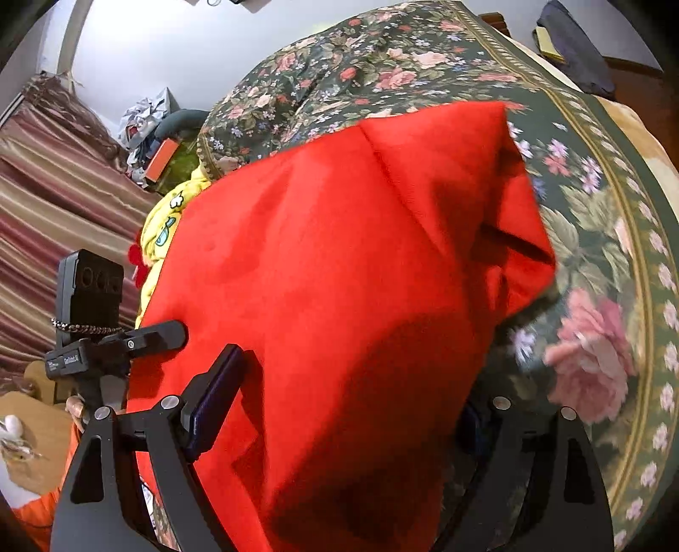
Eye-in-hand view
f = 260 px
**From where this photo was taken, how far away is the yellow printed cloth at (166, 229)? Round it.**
50 centimeters.

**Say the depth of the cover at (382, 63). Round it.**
29 centimeters.

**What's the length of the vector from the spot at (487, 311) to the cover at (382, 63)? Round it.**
40 centimeters.

